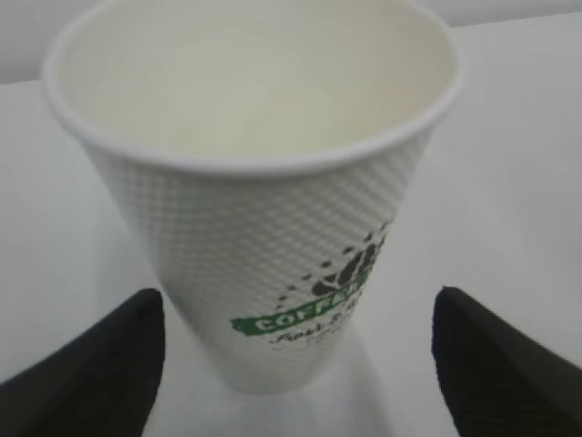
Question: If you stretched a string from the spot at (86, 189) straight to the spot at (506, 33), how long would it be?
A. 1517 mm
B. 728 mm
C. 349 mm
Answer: C

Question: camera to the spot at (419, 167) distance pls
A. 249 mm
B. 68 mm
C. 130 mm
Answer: A

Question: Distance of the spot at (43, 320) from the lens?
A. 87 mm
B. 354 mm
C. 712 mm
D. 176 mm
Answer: D

